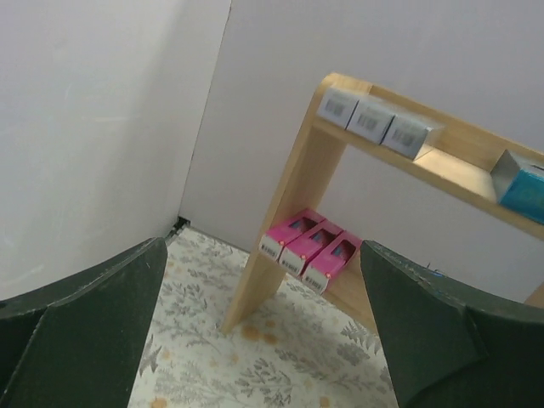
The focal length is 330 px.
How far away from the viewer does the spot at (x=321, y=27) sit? Roughly 25.6 in.
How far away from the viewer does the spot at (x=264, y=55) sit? Roughly 27.3 in.
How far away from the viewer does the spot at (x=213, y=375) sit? Roughly 21.3 in.
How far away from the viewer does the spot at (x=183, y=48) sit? Roughly 22.0 in.
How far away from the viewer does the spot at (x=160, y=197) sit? Roughly 28.6 in.
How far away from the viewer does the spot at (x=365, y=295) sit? Roughly 19.6 in.
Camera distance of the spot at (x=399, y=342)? 4.2 in.
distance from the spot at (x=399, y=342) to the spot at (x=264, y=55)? Estimated: 27.1 in.
